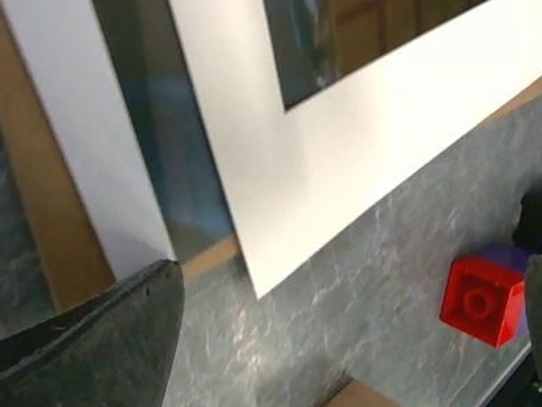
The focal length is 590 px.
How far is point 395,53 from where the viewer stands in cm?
19.3

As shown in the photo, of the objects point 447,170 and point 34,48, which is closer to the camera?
point 34,48

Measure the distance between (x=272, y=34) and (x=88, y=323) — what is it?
0.288 ft

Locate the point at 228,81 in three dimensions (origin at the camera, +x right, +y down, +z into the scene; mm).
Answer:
(-10, -31, 152)

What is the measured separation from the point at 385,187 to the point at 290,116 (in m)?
0.059

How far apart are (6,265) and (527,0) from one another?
0.734 ft

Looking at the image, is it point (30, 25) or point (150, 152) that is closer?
point (30, 25)

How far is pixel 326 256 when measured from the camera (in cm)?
20.5

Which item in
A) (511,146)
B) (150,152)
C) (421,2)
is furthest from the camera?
(511,146)

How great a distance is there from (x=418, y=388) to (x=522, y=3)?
0.189 meters

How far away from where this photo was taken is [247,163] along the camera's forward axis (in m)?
0.164

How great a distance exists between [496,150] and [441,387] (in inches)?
5.15

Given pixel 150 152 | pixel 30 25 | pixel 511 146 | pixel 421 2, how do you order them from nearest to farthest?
pixel 30 25 → pixel 150 152 → pixel 421 2 → pixel 511 146

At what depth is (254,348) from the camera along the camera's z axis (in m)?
0.193

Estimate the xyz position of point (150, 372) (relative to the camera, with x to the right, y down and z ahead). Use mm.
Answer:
(-25, 36, 130)

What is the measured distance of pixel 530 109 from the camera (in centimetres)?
28.3

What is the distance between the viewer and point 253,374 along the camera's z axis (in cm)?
19.6

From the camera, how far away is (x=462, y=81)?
0.226 meters

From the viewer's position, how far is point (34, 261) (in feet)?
0.442

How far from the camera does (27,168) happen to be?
4.98 inches

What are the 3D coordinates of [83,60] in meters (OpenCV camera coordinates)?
(-0.037, -0.029, 0.126)

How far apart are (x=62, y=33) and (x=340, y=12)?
8.1 cm
